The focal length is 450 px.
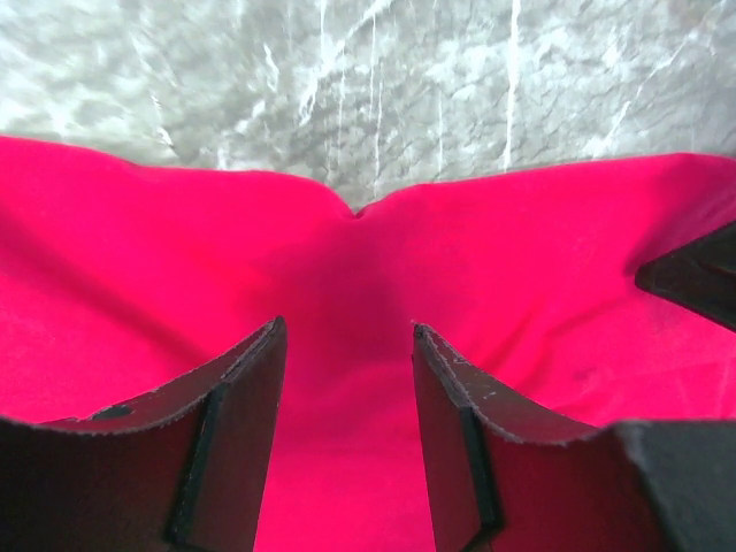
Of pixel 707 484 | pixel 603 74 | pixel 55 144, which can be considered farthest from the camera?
pixel 603 74

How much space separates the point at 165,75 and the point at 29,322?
111 millimetres

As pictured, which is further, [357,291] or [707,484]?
[357,291]

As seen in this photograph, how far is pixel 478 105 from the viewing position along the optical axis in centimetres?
23.4

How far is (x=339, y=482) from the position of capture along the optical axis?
21.2cm

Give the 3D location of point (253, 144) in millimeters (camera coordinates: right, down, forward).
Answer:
(-50, -59, 198)

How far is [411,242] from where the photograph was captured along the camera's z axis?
21.8 centimetres

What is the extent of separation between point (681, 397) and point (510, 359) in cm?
12.9

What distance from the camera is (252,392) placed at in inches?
4.27

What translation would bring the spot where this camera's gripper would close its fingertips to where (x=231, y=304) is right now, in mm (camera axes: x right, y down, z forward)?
(-52, -7, 44)

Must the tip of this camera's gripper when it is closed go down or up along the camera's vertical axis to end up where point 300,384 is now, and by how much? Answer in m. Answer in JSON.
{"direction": "down", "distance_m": 0.030}

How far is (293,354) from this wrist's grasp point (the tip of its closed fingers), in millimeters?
61

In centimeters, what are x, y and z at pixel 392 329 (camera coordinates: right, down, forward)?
(1.3, 2.4, 21.7)

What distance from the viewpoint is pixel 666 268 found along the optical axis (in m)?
0.23

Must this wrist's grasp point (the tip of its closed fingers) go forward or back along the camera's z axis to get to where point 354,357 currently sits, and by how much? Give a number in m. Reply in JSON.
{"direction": "forward", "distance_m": 0.062}

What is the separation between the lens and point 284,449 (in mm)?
202

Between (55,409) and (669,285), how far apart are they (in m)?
0.29

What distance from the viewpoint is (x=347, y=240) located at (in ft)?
0.68

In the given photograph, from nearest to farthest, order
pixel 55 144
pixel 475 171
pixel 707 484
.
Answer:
pixel 707 484 → pixel 55 144 → pixel 475 171

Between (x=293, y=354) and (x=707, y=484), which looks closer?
(x=707, y=484)

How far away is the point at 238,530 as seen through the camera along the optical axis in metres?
0.10

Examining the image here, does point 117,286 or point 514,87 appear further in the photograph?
point 514,87

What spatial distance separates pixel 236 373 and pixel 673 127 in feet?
1.02

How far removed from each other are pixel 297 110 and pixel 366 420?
0.483ft

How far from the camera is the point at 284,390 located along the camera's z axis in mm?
201

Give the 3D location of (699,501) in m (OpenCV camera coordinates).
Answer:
(0.022, 0.015, 0.030)

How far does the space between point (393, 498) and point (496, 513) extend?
0.18 metres
